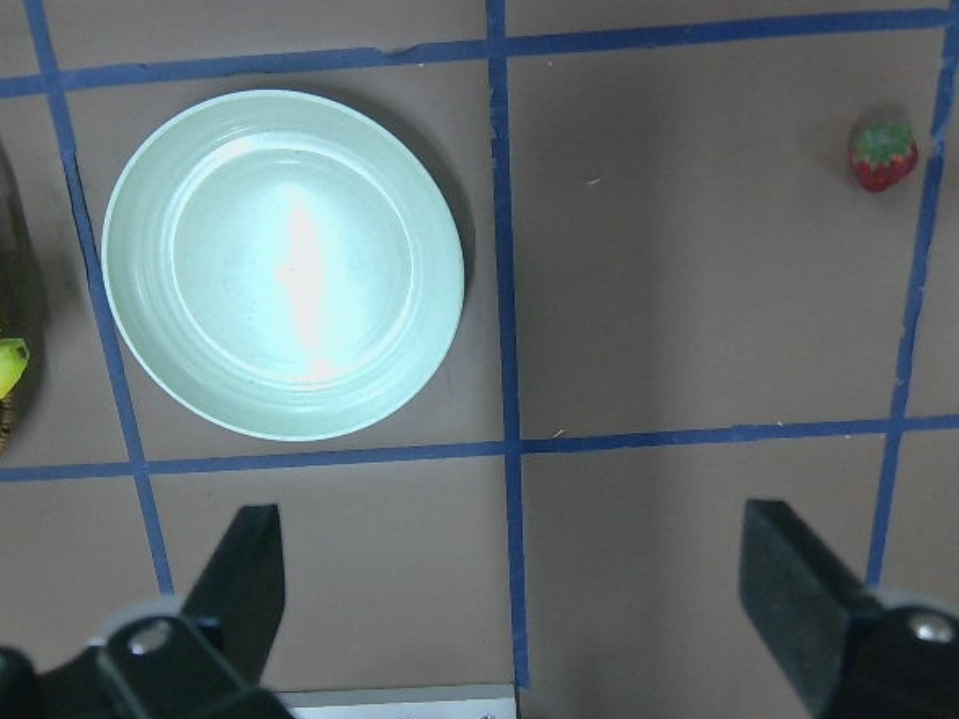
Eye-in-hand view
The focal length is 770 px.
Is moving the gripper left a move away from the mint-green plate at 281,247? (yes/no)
no

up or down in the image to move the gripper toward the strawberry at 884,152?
up

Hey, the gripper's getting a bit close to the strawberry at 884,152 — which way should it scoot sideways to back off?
left

